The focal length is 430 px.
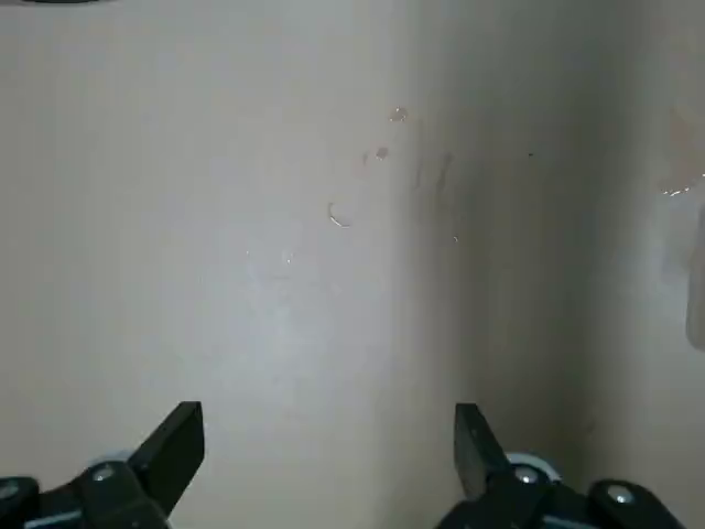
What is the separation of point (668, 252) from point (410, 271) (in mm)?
345

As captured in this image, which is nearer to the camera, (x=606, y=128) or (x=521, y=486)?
(x=521, y=486)

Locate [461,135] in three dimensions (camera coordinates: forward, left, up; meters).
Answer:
(0.549, -0.137, 0.175)

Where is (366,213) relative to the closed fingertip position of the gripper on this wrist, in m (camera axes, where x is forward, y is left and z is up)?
(0.411, -0.024, 0.127)

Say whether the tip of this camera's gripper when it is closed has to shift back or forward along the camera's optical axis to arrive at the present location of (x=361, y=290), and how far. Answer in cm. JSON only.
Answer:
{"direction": "forward", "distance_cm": 42.7}

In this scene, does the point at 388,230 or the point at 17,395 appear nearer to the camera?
the point at 388,230

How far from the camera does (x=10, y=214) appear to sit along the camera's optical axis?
0.576 m

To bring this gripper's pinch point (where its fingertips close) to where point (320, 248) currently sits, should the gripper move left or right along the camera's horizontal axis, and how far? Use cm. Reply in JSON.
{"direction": "left", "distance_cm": 3.8}

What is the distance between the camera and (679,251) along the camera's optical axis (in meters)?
0.566

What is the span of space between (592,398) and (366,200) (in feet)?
1.389

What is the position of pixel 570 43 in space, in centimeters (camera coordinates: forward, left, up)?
(52.9, -26.9, 28.4)

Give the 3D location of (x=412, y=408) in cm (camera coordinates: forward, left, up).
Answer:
(60.8, -8.3, -19.6)

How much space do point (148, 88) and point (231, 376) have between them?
40.1 cm

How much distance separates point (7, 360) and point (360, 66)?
25.29 inches

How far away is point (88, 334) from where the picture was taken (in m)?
0.601

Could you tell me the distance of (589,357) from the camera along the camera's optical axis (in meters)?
0.591

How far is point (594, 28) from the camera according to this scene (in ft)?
1.723

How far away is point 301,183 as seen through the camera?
22.16 inches

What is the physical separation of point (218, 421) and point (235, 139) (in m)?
0.397

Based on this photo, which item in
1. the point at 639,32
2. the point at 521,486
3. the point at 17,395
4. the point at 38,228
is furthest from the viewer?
the point at 17,395

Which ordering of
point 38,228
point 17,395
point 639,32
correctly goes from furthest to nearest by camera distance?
1. point 17,395
2. point 38,228
3. point 639,32

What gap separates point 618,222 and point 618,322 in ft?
0.451

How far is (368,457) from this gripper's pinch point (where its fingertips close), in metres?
0.517

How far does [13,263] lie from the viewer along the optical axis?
587 mm

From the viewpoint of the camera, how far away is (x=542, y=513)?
87 millimetres

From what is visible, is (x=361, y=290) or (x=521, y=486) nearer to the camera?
(x=521, y=486)

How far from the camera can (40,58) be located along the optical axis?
0.545 m
